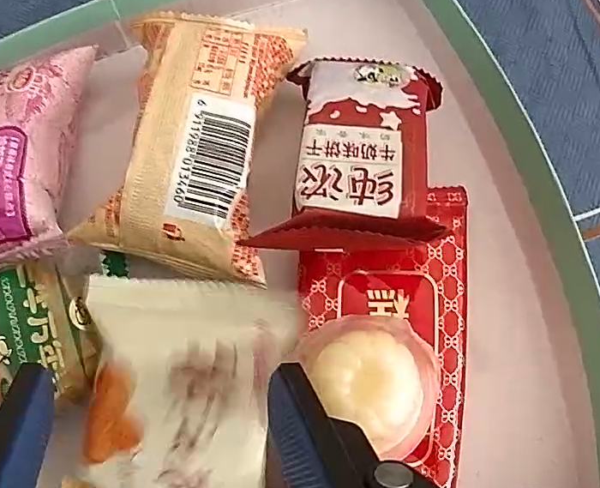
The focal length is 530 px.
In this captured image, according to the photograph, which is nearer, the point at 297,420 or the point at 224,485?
the point at 297,420

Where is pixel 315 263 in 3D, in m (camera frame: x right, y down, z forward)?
(0.005, 0.006, 0.171)

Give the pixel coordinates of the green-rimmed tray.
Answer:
(501,64)

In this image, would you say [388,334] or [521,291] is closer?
[388,334]

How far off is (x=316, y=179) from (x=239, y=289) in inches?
1.64

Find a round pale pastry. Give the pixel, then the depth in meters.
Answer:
[364,382], 0.122 meters

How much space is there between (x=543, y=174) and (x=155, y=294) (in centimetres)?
13.3

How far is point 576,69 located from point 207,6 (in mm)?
166

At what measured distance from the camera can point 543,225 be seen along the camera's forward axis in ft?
0.552

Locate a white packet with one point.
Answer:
[184, 424]

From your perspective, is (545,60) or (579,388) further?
(545,60)

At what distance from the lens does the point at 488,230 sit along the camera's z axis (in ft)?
0.599

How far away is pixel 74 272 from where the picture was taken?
161 mm

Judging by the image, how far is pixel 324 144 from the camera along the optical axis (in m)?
0.161

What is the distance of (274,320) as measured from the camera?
0.160 meters

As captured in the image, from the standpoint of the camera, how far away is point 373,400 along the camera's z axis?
4.76 inches

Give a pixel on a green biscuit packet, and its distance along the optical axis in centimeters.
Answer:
[39, 330], 14.9 centimeters

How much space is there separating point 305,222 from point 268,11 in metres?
0.115

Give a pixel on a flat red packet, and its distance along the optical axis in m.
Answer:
(433, 304), 0.164 m

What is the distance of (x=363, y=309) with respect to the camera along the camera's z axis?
0.165 metres

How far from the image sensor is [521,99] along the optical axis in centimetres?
20.0

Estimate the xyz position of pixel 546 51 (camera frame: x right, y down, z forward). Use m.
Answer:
(0.115, -0.082, 0.206)
